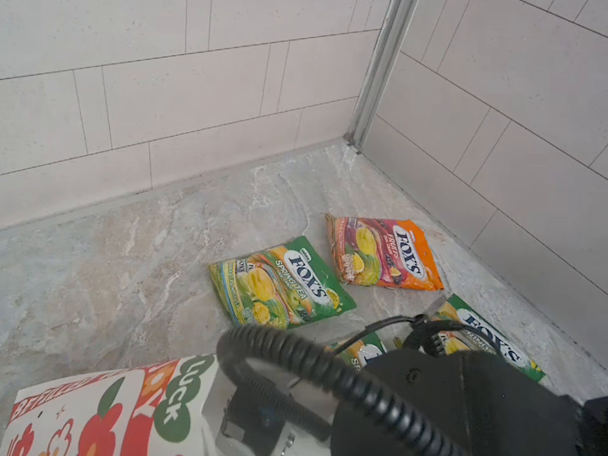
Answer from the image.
<question>Would you say pixel (289, 295) is behind pixel (480, 151), depth-wise, from the camera's view? (yes/no)</question>
<answer>no</answer>
<question>Would you say pixel (242, 268) is behind pixel (229, 56), depth-wise, from the camera's view? (yes/no)</question>
<answer>no</answer>
<question>From where this photo was taken, how far away is pixel (0, 306)? Round it. Answer in a sentence.</question>
<answer>The z-distance from the camera to pixel (0, 306) is 45 cm.</answer>
<question>Distance of pixel (420, 338) from camera < 37 cm? (yes/no)</question>
<answer>no</answer>
<question>Let me know whether pixel (53, 57) is farther from the camera than 20 cm. (yes/no)</question>
<answer>yes</answer>
